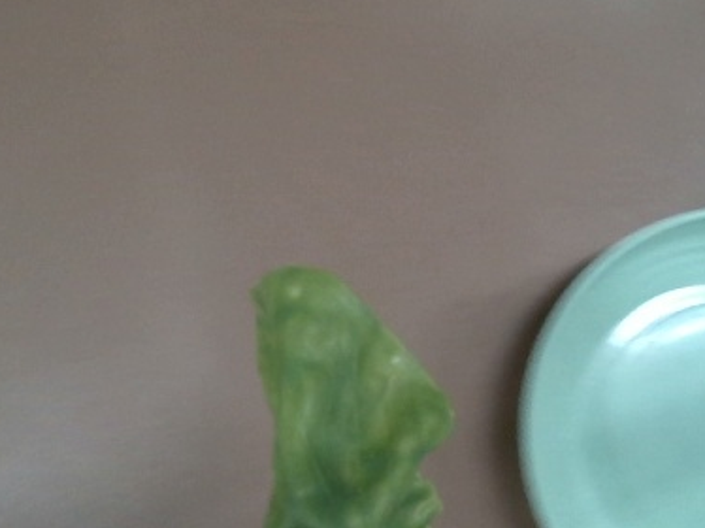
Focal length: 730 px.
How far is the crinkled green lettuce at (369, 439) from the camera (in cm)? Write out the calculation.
Physical size: about 3.8 cm
Endpoints: (275, 443), (446, 436)
Size in the image = sqrt((446 - 275)^2 + (443 - 436)^2) = 171 px
Distance = focal length * physical size / size in the image = 730 * 3.8 / 171 = 16.2 cm
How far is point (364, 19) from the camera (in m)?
0.354
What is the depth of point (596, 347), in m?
0.329
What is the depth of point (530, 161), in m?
0.348
